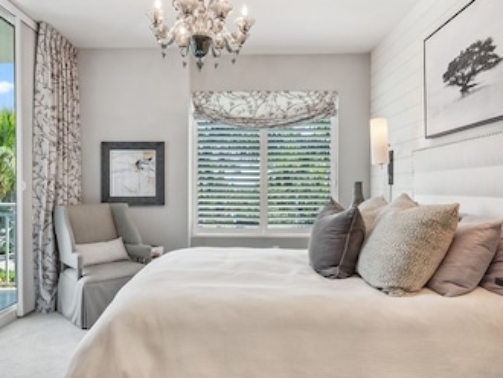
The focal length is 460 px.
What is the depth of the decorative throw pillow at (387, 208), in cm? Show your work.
Edge pixels: (364, 236), (417, 203)
Physical size: about 35.3 cm
Size in pixels = sqrt((417 - 364)^2 + (236 - 203)^2) = 62 px
Distance from the camera = focal length * physical size / size in pixels = 460 * 35.3 / 62 = 261.9 cm
